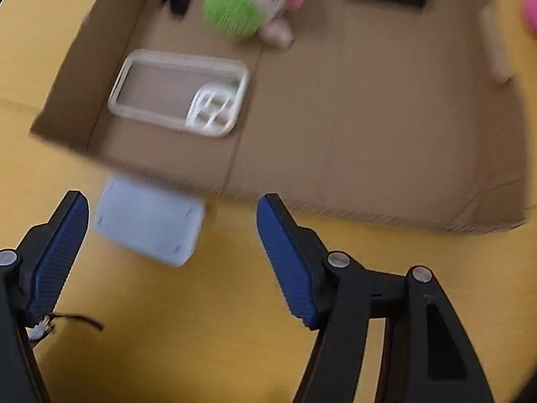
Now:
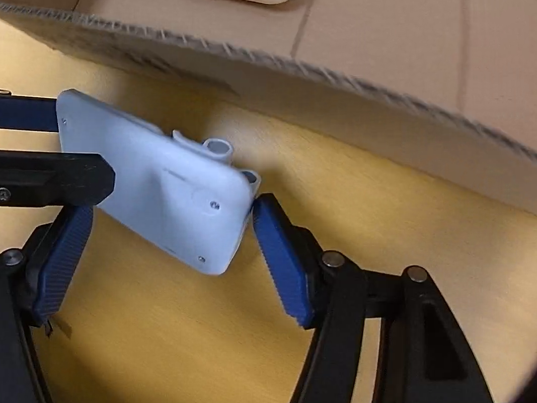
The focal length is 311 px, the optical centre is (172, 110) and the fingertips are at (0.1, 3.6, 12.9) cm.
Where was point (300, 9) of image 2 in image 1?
[234, 136]
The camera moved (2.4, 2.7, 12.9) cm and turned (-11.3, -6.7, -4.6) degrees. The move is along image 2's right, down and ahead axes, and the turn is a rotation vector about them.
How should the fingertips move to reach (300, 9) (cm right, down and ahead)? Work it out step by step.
In image 1: (234, 136)
Lens distortion: too large to triangulate
Depth ≈ 14.4 cm
Right of the camera ≈ 6.5 cm
Down from the camera ≈ -5.2 cm
From the fingertips = (right, down, depth) - fingertips = (6.5, -5.2, 14.4) - (0.1, 3.6, 12.9) = (6.4, -8.8, 1.5) cm
Would the fingertips close on that exact spot? no
